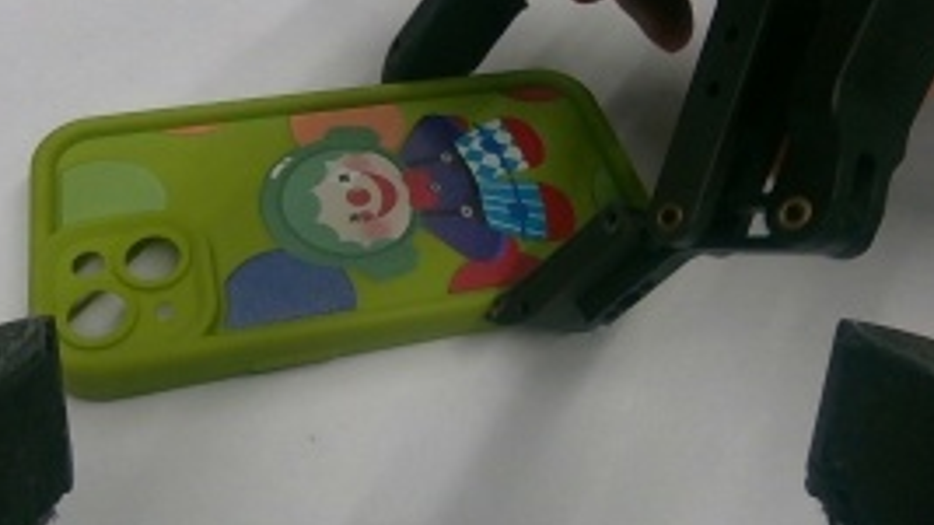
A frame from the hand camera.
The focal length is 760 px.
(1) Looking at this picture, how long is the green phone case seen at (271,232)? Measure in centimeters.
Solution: 15 centimetres.
